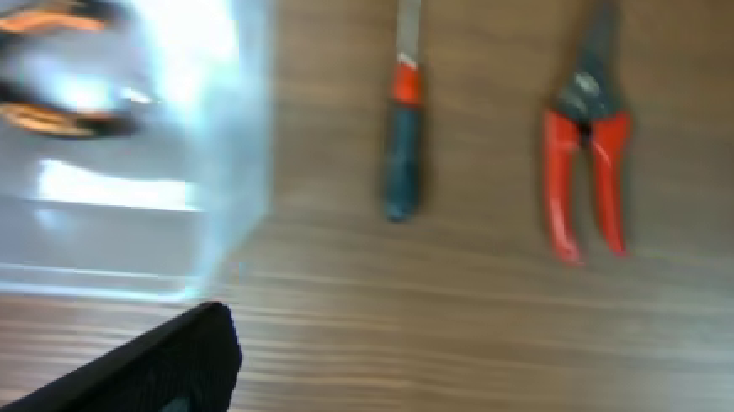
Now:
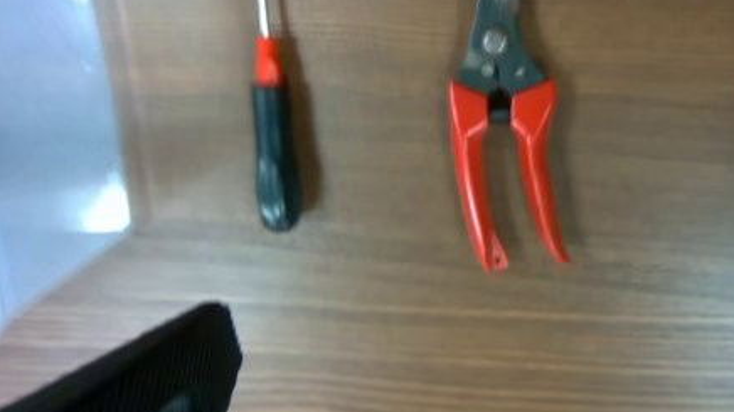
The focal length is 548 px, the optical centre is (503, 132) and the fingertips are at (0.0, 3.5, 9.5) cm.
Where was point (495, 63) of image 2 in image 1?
[584, 99]
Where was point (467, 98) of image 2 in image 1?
[562, 124]
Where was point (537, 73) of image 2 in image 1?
[614, 108]
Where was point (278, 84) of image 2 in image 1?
[414, 103]
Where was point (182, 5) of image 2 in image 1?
[331, 35]
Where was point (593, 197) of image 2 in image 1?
[645, 208]
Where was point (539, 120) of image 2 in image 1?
[615, 145]
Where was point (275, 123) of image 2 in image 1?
[409, 133]
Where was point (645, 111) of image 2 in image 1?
[687, 143]
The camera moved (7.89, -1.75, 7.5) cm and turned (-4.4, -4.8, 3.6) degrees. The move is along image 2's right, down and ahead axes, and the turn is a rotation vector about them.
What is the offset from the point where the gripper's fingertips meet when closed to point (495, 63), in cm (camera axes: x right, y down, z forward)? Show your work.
In image 1: (584, 99)
Lens distortion: small
Corrected for the turn = (584, 99) rotated by (4.4, 4.8, -3.6) degrees = (629, 49)
Disparity in x = 629 - 495 = 134 px
Pixels from centre = 629 - 503 = 126 px
Depth = (focal length × move right - pixels from centre × move ahead) / disparity = (548 × 7.89 - 126 × 7.5) / 134 = (4323.72 - 945) / 134 = 3378.72 / 134 = 25.2 cm
Right of the camera = (x - centre x) × depth / focal length = (495 - 503) × 25.2 / 548 = -0.4 cm
Down from the camera = (y - centre y) × depth / focal length = (63 - 132) × 25.2 / 548 = -3.2 cm
Offset = (right, down, depth) - fingertips = (-0.4, -3.2, 25.2) - (0.0, 3.5, 9.5) = (-0.4, -6.7, 15.7) cm
Between the fingers? no
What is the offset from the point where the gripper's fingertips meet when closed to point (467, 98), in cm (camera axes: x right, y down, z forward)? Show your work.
In image 1: (562, 124)
Lens distortion: small
Corrected for the turn = (562, 124) rotated by (4.4, 4.8, -3.6) degrees = (607, 76)
Disparity in x = 607 - 467 = 140 px
Pixels from centre = 607 - 503 = 104 px
Depth = (focal length × move right - pixels from centre × move ahead) / disparity = (548 × 7.89 - 104 × 7.5) / 140 = (4323.72 - 780) / 140 = 3543.72 / 140 = 25.3 cm
Right of the camera = (x - centre x) × depth / focal length = (467 - 503) × 25.3 / 548 = -1.7 cm
Down from the camera = (y - centre y) × depth / focal length = (98 - 132) × 25.3 / 548 = -1.6 cm
Offset = (right, down, depth) - fingertips = (-1.7, -1.6, 25.3) - (0.0, 3.5, 9.5) = (-1.7, -5.1, 15.8) cm
Between the fingers? no
